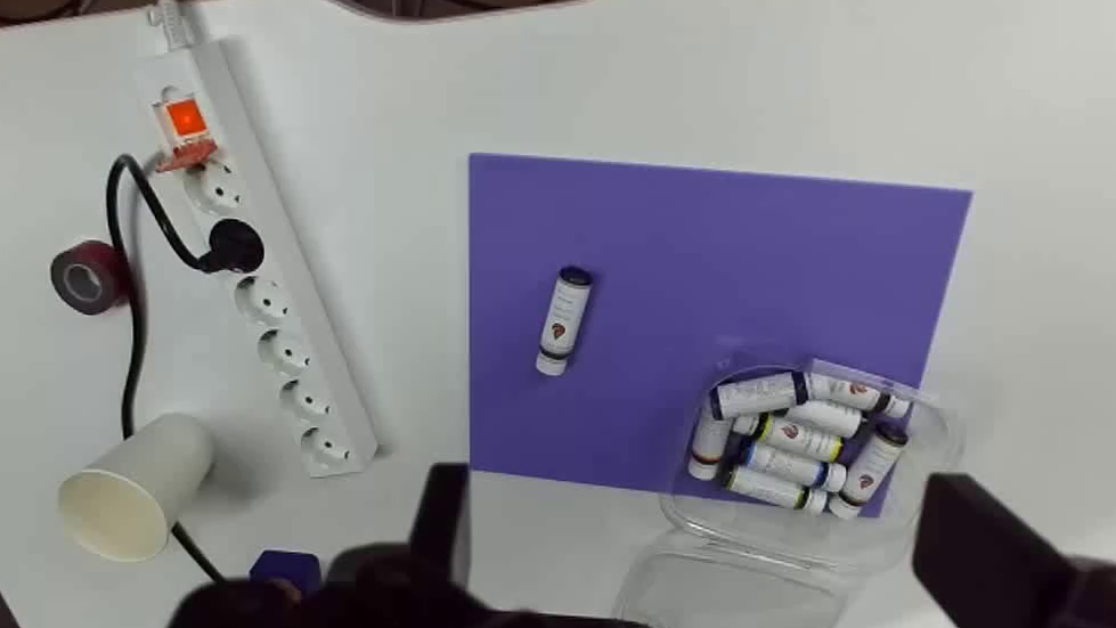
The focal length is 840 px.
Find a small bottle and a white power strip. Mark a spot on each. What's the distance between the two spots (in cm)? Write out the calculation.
Small bottle: pixel (748, 482), depth ~ 62.9 cm
White power strip: pixel (186, 81), depth ~ 53.3 cm
Gap across the image ~ 46.4 cm
Depth gap = 62.9 - 53.3 = 9.6 cm
Total distance = sqrt(gap across the image**2 + depth gap**2) = sqrt(46.4**2 + 9.6**2) = 47.4 cm
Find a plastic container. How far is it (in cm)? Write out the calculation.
Position in the image: (743, 582)
Edges: (675, 471), (894, 565)
Span in the image = sqrt((894 - 675)**2 + (565 - 471)**2) = 238 px
Physical span ~ 19.6 cm
Depth = focal length * physical span / span in the image = 840 * 19.6 / 238 = 69.2 cm
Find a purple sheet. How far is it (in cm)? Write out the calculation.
Position in the image: (758, 269)
Edges: (470, 315), (928, 349)
Span in the image = sqrt((928 - 470)**2 + (349 - 315)**2) = 459 px
Physical span ~ 32.6 cm
Depth = focal length * physical span / span in the image = 840 * 32.6 / 459 = 59.7 cm
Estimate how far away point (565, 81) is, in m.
0.533
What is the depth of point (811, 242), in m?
0.559
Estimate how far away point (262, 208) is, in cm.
57.8
